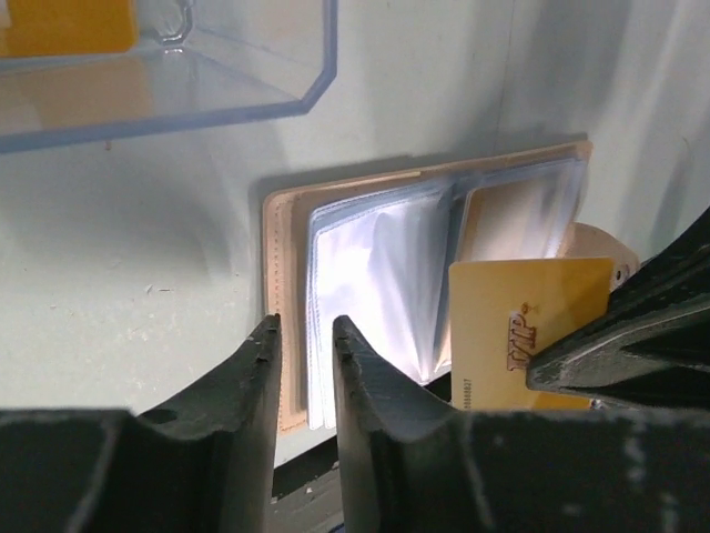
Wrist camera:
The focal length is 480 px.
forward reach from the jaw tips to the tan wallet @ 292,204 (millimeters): 31
